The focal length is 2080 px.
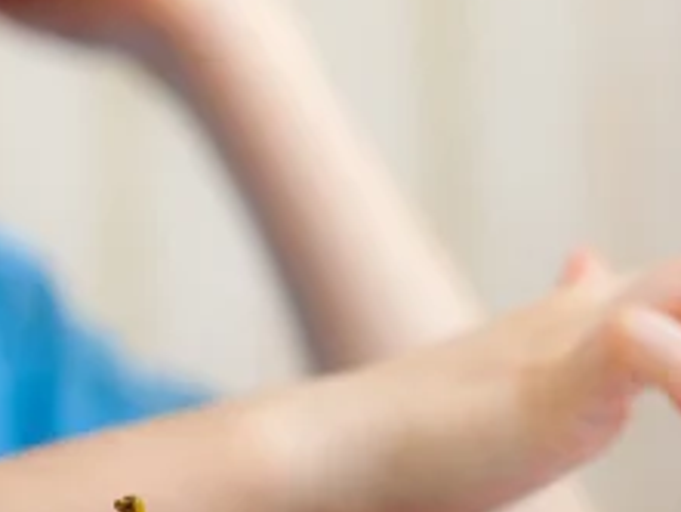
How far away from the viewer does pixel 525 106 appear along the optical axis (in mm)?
2207

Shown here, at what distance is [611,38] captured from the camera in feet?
7.52

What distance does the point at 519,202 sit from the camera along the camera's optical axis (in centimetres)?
218

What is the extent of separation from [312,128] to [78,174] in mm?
810

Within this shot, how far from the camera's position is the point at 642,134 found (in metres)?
2.31

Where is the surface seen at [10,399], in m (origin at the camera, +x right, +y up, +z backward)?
(-0.17, -0.08, -1.08)

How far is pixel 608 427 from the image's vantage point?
1.77 feet

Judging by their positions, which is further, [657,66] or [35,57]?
[657,66]

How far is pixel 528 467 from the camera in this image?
21.3 inches

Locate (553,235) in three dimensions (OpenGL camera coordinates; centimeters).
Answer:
(22, 2, -220)

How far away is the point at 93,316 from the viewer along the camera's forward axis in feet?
5.97

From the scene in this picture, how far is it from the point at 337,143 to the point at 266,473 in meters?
0.49

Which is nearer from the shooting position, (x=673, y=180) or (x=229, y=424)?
(x=229, y=424)

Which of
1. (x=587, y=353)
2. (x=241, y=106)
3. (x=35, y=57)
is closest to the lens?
(x=587, y=353)

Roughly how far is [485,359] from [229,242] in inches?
52.3

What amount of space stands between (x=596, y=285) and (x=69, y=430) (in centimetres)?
54

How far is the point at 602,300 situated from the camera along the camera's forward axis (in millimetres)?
565

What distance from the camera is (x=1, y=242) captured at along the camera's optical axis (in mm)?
1146

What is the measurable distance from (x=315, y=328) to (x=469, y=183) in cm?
119

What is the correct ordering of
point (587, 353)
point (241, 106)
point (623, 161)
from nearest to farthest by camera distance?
point (587, 353)
point (241, 106)
point (623, 161)

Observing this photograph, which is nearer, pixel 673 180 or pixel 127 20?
pixel 127 20

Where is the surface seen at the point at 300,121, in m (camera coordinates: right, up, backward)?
(-0.02, 0.07, -1.02)

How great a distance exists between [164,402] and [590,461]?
0.56 meters
